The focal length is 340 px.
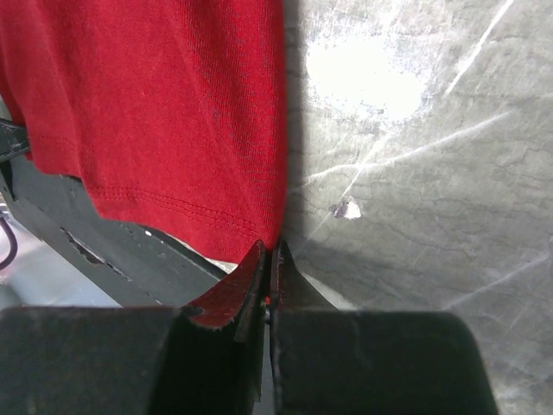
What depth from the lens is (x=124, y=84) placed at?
0.158 meters

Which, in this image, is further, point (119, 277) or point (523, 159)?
point (119, 277)

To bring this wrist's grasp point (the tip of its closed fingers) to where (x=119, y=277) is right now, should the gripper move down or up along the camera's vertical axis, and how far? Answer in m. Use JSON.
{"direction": "down", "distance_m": 0.040}

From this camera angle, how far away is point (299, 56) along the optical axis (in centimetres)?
10.6

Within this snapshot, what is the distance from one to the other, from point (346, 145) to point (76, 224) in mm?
260

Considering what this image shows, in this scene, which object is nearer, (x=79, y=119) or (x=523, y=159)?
(x=523, y=159)

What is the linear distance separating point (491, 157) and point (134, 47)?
0.143 meters

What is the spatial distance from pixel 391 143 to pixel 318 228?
0.154 ft

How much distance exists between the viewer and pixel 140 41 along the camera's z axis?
14.1cm

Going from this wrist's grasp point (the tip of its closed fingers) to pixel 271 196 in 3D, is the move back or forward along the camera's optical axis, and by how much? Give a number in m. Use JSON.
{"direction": "back", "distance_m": 0.022}

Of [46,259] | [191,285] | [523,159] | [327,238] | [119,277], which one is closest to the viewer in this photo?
[523,159]

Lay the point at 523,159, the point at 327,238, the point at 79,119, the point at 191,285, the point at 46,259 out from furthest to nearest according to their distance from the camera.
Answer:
the point at 46,259 > the point at 191,285 > the point at 79,119 > the point at 327,238 > the point at 523,159

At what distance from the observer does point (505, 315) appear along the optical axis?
105 millimetres

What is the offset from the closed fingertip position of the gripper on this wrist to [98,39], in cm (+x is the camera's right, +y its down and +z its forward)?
(-8.0, -9.6, 0.7)

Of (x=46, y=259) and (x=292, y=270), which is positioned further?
(x=46, y=259)

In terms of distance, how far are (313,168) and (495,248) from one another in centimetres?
6.2

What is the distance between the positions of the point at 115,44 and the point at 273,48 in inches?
3.49

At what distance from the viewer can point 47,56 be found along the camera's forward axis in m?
0.193

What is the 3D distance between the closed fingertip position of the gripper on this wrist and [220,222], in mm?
27

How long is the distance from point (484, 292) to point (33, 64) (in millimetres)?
264

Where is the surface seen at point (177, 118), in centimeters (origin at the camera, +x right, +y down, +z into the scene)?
(-4.6, -3.8, 14.6)

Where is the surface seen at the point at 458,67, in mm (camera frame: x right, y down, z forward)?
(43, -34, 83)

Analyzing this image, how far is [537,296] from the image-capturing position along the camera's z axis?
9.7 cm

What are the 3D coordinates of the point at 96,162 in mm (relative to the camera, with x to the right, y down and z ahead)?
(-107, -25, 194)

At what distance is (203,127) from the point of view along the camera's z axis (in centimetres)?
14.0

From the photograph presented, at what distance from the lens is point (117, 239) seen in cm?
24.9

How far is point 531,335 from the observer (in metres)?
0.103
